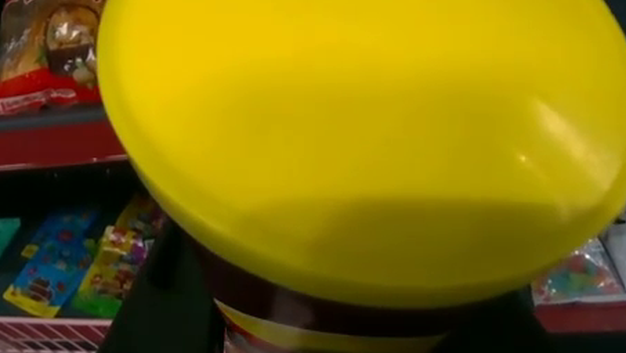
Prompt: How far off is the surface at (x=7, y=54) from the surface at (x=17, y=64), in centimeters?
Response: Approx. 2 centimeters

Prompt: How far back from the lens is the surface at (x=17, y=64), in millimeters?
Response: Approx. 431 millimeters

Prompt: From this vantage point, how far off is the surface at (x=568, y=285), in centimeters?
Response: Approx. 68 centimeters

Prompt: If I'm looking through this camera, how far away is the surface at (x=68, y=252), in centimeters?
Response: Approx. 78 centimeters

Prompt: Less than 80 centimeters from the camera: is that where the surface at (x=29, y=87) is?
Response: Yes

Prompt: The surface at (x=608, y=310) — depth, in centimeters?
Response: Approx. 67 centimeters

